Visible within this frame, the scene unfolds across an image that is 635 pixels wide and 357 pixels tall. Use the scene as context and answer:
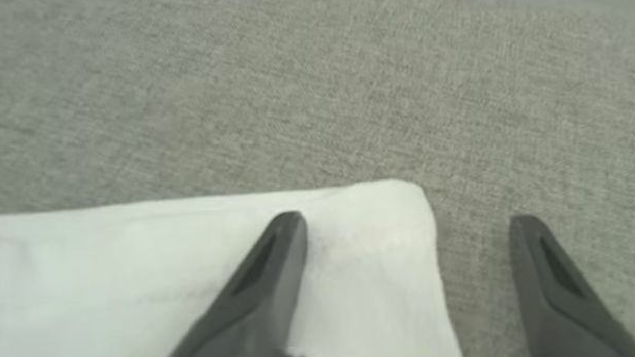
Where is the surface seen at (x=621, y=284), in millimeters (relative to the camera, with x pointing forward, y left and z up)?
(105, -67, -23)

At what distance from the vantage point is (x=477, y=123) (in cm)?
13.5

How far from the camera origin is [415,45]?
164 millimetres

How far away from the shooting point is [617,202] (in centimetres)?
12.0

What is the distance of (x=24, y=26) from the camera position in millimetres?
158

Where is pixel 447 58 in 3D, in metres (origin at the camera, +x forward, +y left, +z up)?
(0.159, -0.041, 0.038)

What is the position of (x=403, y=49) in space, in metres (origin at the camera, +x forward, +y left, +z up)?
(0.164, -0.028, 0.042)

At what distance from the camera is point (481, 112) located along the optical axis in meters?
0.137

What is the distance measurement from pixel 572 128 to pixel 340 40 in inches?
3.02

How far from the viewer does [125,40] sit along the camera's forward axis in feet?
0.500

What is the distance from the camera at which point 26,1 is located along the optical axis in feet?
0.539

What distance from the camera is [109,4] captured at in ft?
0.535

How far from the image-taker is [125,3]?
6.43 inches
